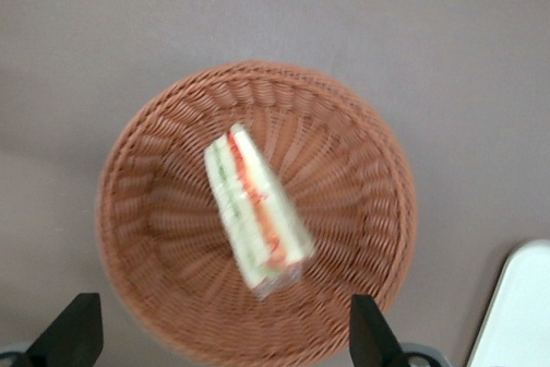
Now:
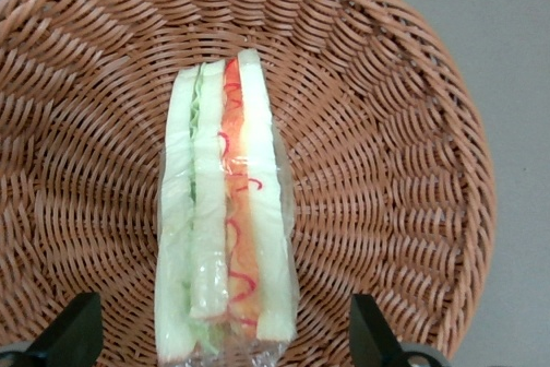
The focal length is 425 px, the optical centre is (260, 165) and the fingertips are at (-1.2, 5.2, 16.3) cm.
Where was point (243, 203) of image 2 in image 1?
[260, 208]
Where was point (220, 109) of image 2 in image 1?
[234, 165]
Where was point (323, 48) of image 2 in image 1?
[311, 115]
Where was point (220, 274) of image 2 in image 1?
[261, 244]
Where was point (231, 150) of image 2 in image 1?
[246, 184]
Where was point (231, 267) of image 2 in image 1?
[265, 240]
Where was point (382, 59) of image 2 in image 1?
[343, 122]
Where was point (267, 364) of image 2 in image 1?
[295, 273]
